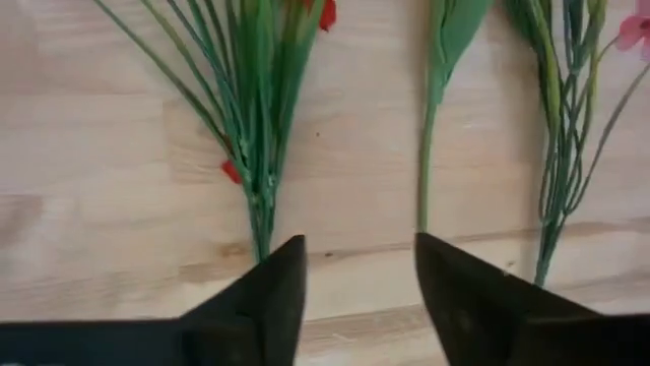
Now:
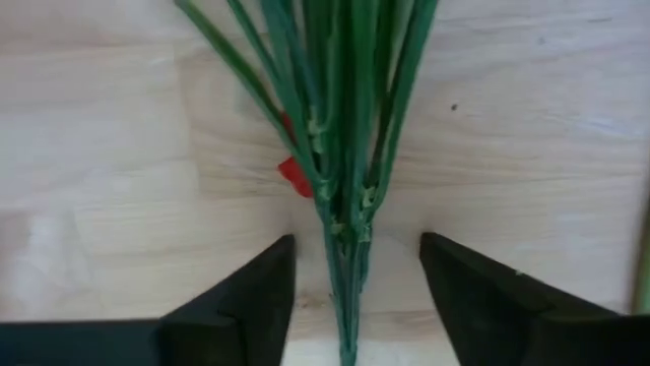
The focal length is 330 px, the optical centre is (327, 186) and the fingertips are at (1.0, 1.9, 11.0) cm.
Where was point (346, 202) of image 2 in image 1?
[260, 184]
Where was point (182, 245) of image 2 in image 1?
[157, 214]
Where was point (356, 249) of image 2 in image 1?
[266, 212]
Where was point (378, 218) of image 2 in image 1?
[277, 195]
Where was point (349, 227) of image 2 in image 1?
[262, 197]
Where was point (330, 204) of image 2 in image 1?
[251, 185]
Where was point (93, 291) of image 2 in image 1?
[88, 250]
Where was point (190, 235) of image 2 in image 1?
[162, 208]
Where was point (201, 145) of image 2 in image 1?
[173, 153]
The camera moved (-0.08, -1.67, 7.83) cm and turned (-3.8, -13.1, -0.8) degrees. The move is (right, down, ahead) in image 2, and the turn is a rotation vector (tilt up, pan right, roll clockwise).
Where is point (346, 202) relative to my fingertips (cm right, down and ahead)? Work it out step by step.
Match in image 1: (260, 184)
Lens distortion: small
Without the rotation = (260, 184) rotated by (3.8, 13.1, 0.8) degrees = (336, 162)
Disparity in y = 162 − 202 = -40 px
Pixels from centre = 162 − 186 = -24 px
Depth = (focal length × move down − pixels from centre × move ahead) ÷ disparity = (330 × (-1.67) − (-24) × 7.83) ÷ (-40) = (-551.1 − (-187.92)) ÷ (-40) = -363.18 ÷ (-40) = 9.1 cm
Right of the camera = (x − centre x) × depth ÷ focal length = (346 − 327) × 9.1 ÷ 330 = 0.5 cm
Down from the camera = (y − centre y) × depth ÷ focal length = (202 − 186) × 9.1 ÷ 330 = 0.4 cm
Offset = (right, down, depth) − fingertips = (0.5, 0.4, 9.1) − (1.0, 1.9, 11.0) = (-0.5, -1.5, -1.9) cm
Would closing now pinch that exact spot? no
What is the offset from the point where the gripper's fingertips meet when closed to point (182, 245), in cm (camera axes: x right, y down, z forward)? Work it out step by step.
Match in image 1: (157, 214)
Lens distortion: small
Without the rotation = (157, 214) rotated by (3.8, 13.1, 0.8) degrees = (244, 189)
Disparity in x = 244 − 182 = 62 px
Pixels from centre = 244 − 327 = -83 px
Depth = (focal length × move right − pixels from centre × move ahead) ÷ disparity = (330 × (-0.08) − (-83) × 7.83) ÷ 62 = (-26.4 − (-649.89)) ÷ 62 = 623.49 ÷ 62 = 10.1 cm
Right of the camera = (x − centre x) × depth ÷ focal length = (182 − 327) × 10.1 ÷ 330 = -4.4 cm
Down from the camera = (y − centre y) × depth ÷ focal length = (245 − 186) × 10.1 ÷ 330 = 1.8 cm
Offset = (right, down, depth) − fingertips = (-4.4, 1.8, 10.1) − (1.0, 1.9, 11.0) = (-5.4, -0.1, -0.9) cm
Would closing now pinch that exact spot? no
